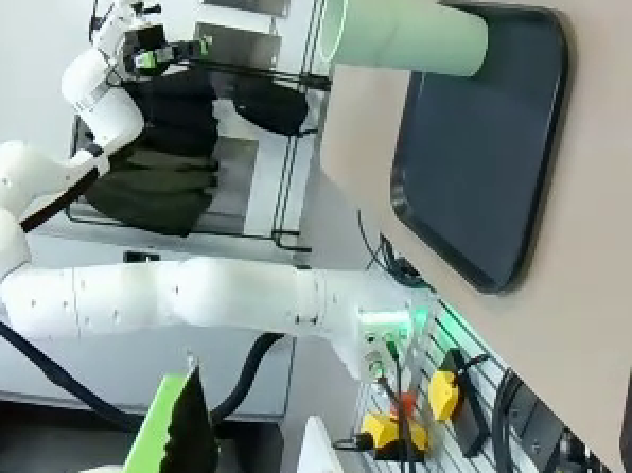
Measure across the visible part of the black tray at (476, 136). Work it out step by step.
Actual span ≈ 26.5 cm
Edge pixels: (451, 263), (504, 6)
Span in pixels = sqrt((504 - 451)^2 + (263 - 6)^2) = 262 px
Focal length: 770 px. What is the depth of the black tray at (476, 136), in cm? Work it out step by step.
Distance = focal length * actual span / span in pixels = 770 * 26.5 / 262 = 77.9 cm
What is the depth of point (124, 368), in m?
4.451
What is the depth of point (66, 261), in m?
4.276
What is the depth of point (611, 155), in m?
0.565
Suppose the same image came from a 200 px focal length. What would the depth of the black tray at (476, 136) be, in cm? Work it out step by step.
Distance = focal length * actual span / span in pixels = 200 * 26.5 / 262 = 20.2 cm
